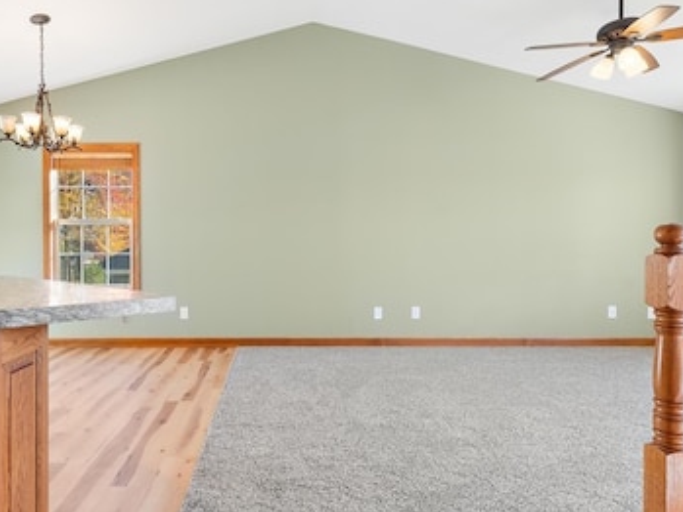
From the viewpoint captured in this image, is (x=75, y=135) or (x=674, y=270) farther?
(x=75, y=135)

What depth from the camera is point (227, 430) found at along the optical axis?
9.38 ft

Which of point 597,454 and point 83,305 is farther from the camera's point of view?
point 597,454

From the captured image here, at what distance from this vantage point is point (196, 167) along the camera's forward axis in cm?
523

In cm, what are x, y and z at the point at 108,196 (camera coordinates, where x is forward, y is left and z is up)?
(514, 242, 62)

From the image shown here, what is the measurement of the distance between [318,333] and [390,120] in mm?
2318

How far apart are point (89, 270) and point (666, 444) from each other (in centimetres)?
500

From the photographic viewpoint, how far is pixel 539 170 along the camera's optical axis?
5751 mm

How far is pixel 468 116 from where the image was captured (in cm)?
564

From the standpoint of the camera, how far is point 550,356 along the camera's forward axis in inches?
205

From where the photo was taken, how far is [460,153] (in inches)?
222

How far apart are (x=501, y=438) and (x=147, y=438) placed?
1878 mm

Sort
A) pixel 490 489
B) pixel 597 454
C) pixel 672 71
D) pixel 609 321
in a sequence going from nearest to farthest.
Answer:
pixel 490 489 → pixel 597 454 → pixel 672 71 → pixel 609 321

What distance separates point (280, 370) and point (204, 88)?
2.94 meters

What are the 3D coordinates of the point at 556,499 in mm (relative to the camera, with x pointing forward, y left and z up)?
(2226, -821, -955)

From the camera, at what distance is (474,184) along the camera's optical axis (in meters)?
5.66

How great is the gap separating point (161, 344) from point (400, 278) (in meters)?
2.53

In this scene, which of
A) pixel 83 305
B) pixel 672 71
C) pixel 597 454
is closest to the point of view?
pixel 83 305

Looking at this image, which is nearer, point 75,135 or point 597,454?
point 597,454

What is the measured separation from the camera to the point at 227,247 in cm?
529

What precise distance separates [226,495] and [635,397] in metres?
2.95

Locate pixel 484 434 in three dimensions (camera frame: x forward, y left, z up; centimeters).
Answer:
(298, -74, -96)

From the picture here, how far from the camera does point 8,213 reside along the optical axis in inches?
196
